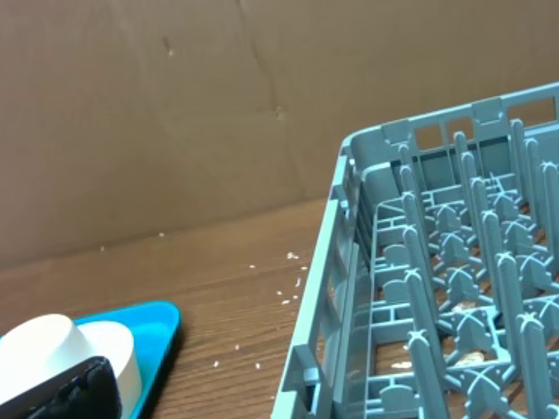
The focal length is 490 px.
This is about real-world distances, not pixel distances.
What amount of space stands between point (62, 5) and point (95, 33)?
4.4 cm

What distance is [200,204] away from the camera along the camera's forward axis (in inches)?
27.15

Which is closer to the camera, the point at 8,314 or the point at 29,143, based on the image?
the point at 8,314

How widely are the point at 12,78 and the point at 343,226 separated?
0.51m

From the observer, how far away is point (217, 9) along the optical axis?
0.56m

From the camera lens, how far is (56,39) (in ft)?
2.02

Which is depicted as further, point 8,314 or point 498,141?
point 8,314

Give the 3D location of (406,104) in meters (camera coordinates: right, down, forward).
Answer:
(0.153, -0.126, 0.569)

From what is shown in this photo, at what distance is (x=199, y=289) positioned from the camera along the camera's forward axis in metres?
0.54

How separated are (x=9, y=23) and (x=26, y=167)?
19.1 centimetres

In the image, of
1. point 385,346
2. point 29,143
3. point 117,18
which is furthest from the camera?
point 29,143

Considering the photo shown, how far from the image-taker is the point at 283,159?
634mm

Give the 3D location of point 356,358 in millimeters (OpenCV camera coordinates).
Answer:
(50, 95, 309)

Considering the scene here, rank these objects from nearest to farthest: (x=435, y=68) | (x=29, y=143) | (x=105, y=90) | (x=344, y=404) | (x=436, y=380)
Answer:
1. (x=436, y=380)
2. (x=344, y=404)
3. (x=435, y=68)
4. (x=105, y=90)
5. (x=29, y=143)

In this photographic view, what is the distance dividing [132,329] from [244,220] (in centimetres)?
21.9

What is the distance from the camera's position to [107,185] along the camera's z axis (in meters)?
0.70

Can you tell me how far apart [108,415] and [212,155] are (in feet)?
1.86

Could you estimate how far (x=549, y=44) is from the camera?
1.654ft

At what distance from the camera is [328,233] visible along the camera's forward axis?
0.33 metres

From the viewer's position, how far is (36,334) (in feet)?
1.21

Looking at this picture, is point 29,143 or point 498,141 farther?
point 29,143

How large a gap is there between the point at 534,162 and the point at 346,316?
0.796 ft

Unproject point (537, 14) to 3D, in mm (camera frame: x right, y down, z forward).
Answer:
(280, -213, 493)
